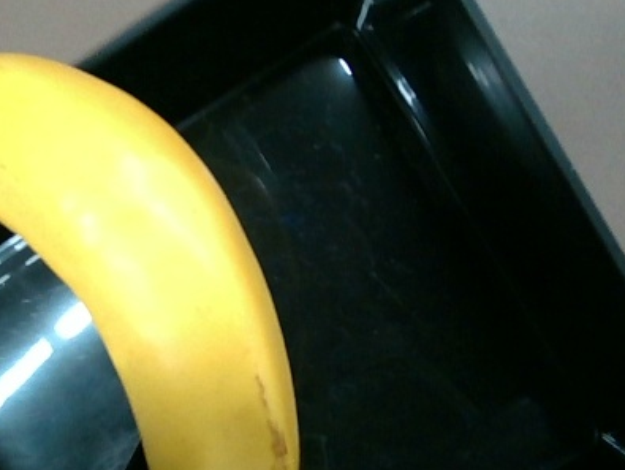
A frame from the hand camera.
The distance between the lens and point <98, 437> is 27.6 cm.
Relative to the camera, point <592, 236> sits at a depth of 19.1 cm.
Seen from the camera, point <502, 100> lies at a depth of 19.3 cm.
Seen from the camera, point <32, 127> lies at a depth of 10.9 cm.
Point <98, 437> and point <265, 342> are 19.6 cm apart.
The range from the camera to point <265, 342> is 11.8 cm.
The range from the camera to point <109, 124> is 11.1 cm.
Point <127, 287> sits 11.0 cm from the camera.
